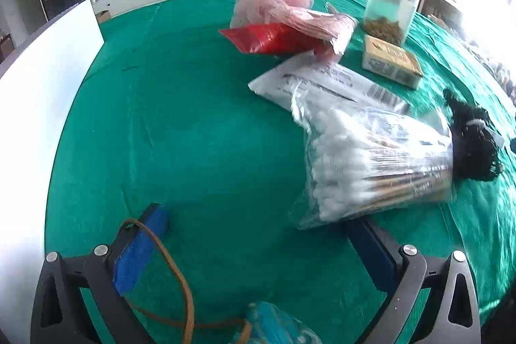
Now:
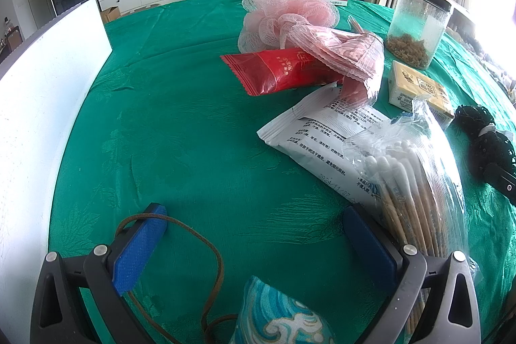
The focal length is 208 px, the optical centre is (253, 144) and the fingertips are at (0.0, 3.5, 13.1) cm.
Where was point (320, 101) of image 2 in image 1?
[299, 63]
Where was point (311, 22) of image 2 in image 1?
[289, 4]
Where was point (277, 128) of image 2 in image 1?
[264, 81]
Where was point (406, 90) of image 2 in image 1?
[376, 55]
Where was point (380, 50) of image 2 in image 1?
[349, 23]
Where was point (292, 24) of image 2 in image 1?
[274, 7]
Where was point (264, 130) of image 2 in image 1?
[254, 83]
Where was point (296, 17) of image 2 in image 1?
[276, 1]
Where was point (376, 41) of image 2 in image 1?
[347, 18]
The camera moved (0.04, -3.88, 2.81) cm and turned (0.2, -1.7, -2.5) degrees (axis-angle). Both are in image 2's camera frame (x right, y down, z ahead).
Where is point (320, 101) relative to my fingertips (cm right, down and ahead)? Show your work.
Same point in image 1: (299, 63)
Lens distortion: too large to triangulate
Estimated depth ≈ 14.6 cm
Right of the camera ≈ 5.0 cm
Down from the camera ≈ -3.2 cm
From the fingertips = (right, down, depth) - fingertips = (5.0, -3.2, 14.6) - (0.0, 3.5, 13.1) = (5.0, -6.7, 1.5) cm
Between the fingers? no
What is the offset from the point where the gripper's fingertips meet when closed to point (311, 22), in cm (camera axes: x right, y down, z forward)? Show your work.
Same point in image 1: (289, 4)
Lens distortion: too large to triangulate
Estimated depth ≈ 14.0 cm
Right of the camera ≈ 4.7 cm
Down from the camera ≈ -9.7 cm
From the fingertips = (right, down, depth) - fingertips = (4.7, -9.7, 14.0) - (0.0, 3.5, 13.1) = (4.7, -13.2, 0.9) cm
Between the fingers? no
